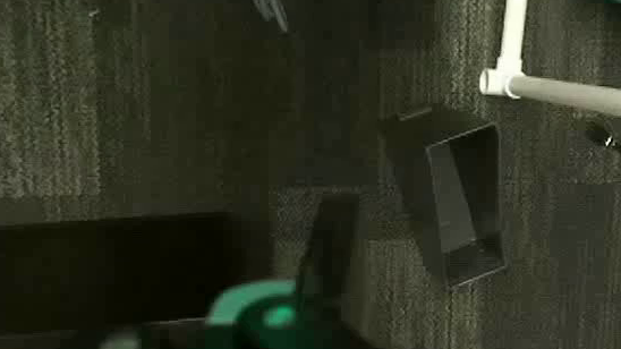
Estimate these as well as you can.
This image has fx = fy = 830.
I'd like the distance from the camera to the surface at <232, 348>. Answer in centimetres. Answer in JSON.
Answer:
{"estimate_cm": 12}
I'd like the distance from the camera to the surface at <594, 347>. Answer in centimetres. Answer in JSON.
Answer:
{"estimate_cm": 130}
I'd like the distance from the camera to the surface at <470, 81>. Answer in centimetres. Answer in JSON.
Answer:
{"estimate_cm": 121}
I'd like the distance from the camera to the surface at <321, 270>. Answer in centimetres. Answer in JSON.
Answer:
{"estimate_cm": 13}
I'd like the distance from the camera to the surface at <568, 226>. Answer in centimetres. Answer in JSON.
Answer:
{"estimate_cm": 126}
